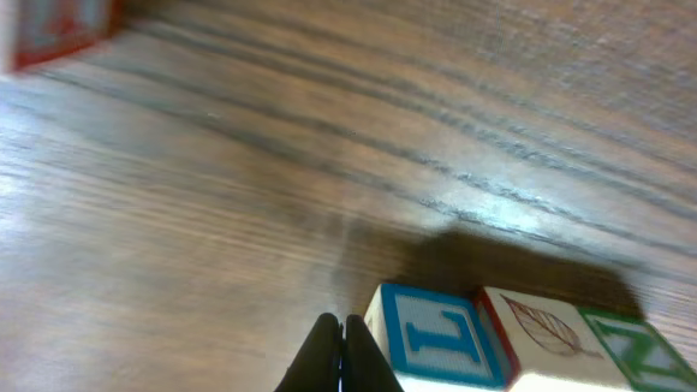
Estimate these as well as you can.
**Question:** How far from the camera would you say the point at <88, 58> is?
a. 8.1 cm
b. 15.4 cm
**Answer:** a

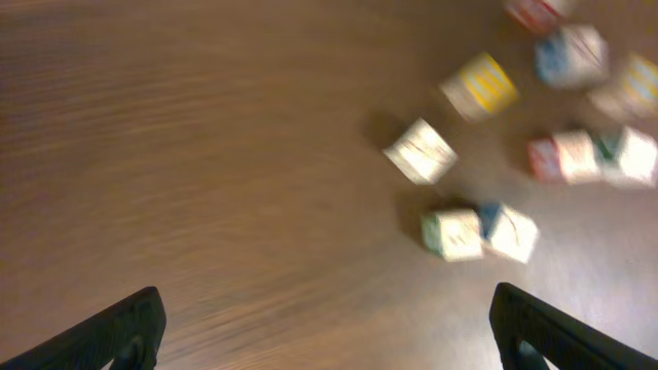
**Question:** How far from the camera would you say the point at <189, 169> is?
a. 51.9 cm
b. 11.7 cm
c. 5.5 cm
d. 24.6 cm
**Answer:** d

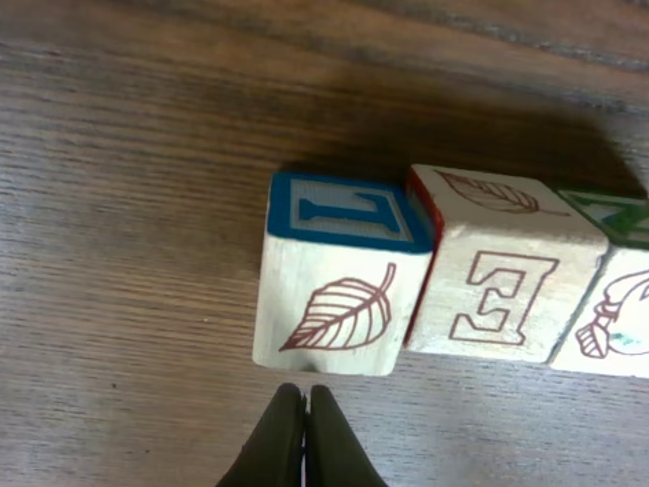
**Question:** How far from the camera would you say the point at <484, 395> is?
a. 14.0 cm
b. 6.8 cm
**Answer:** a

